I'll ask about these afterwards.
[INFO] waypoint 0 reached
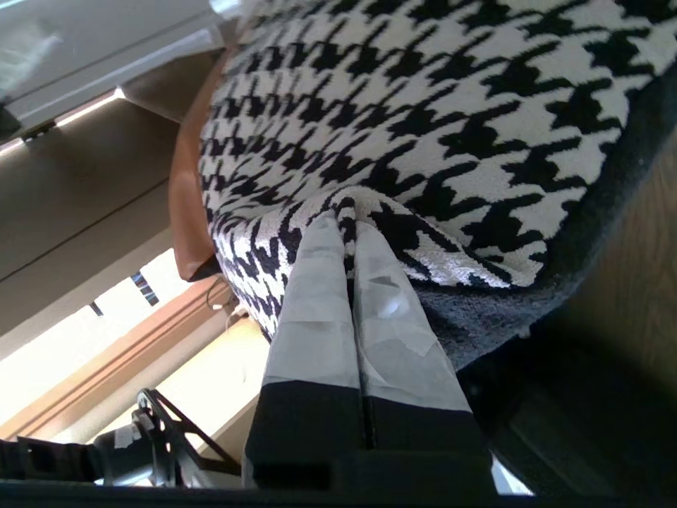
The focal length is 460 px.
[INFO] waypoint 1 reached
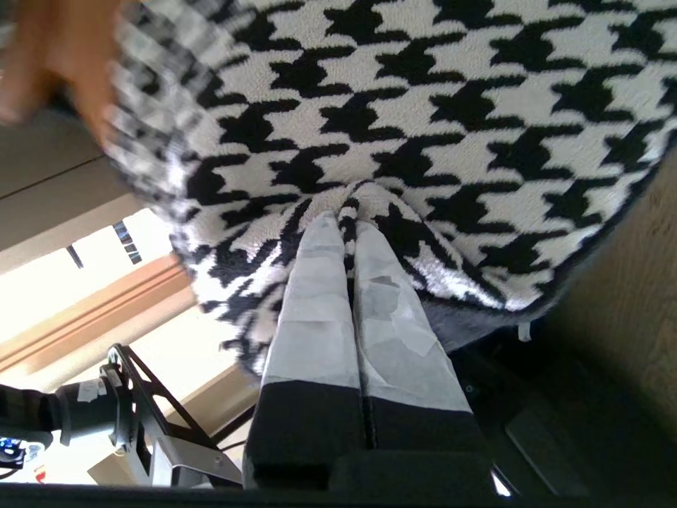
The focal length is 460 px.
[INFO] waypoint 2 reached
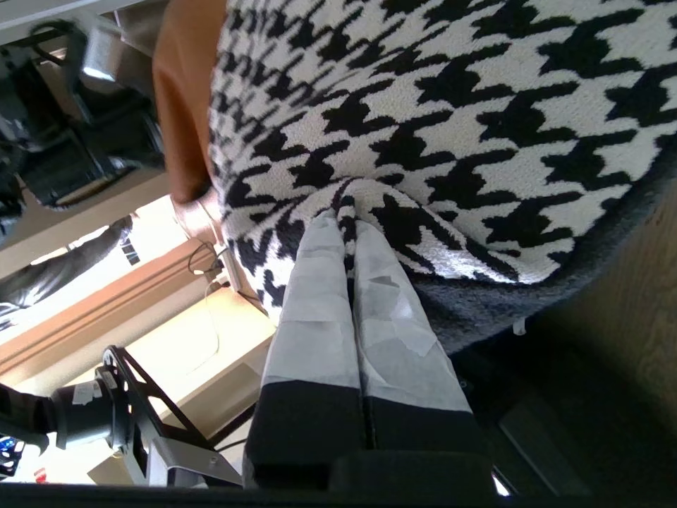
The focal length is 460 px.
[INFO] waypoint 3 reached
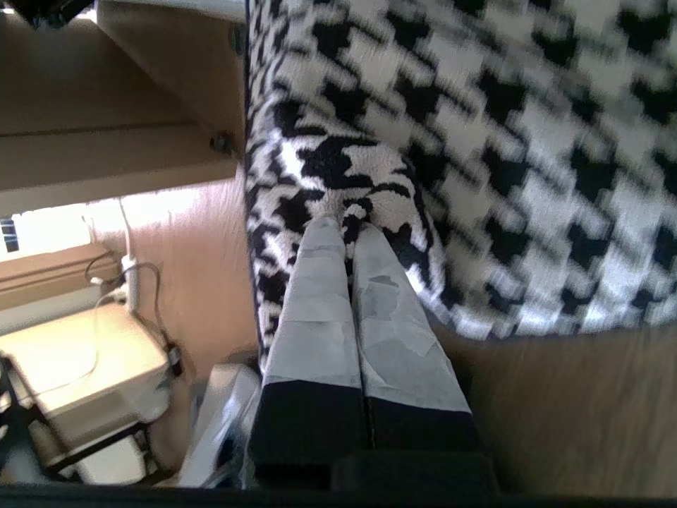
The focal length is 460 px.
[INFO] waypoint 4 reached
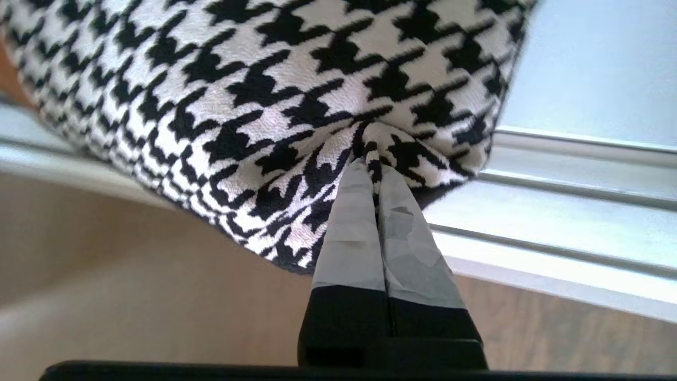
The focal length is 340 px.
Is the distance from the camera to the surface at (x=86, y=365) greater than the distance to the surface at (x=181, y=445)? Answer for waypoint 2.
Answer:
yes
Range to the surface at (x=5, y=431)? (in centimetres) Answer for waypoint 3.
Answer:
approx. 48.7 cm
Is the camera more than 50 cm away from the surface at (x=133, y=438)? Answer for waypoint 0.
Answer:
yes
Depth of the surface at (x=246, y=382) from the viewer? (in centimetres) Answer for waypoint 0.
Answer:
approx. 151.8 cm
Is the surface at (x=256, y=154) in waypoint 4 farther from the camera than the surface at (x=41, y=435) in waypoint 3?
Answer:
no
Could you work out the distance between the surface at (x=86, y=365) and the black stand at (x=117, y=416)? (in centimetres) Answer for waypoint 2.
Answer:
approx. 88.6 cm
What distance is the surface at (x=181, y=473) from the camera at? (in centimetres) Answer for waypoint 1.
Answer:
approx. 46.8 cm
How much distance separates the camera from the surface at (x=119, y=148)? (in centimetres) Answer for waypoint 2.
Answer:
approx. 39.6 cm
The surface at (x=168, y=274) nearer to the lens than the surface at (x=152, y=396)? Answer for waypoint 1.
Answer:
no
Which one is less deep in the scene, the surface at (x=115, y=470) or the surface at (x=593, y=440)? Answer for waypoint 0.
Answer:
the surface at (x=593, y=440)
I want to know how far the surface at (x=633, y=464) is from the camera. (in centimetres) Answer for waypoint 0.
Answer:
approx. 45.8 cm
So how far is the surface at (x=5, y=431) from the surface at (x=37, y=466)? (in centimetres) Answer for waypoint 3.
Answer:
approx. 6.3 cm
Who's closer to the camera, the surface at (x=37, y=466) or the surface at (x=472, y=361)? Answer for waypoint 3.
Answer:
the surface at (x=37, y=466)
